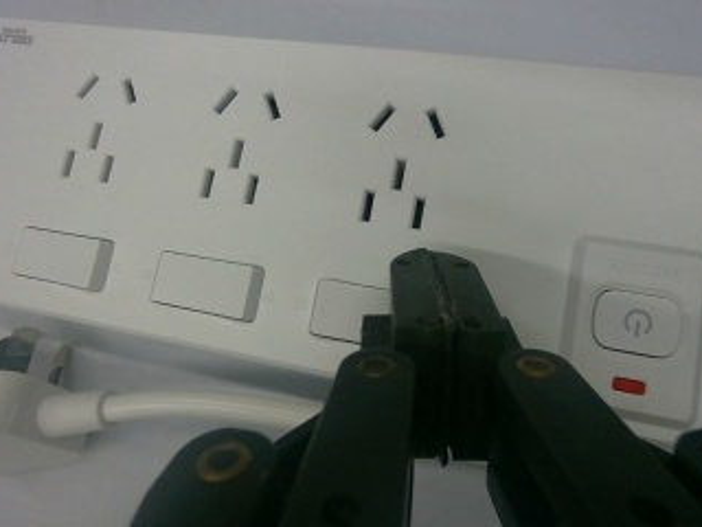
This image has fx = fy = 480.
ok so the power strip and the small red indicator, which one is further away from the camera in this shot
A) the small red indicator B) the power strip
Answer: B
Give your best guess for how wide the power button is. Give it in cm. A rough figure will do.
Answer: 2 centimetres
I'm wondering how far the small red indicator at (626,385) is from the power strip at (196,181).
A) 12 centimetres B) 22 centimetres
Answer: A
i need the depth for the power button
A) 37 centimetres B) 10 centimetres C) 69 centimetres D) 19 centimetres
Answer: B
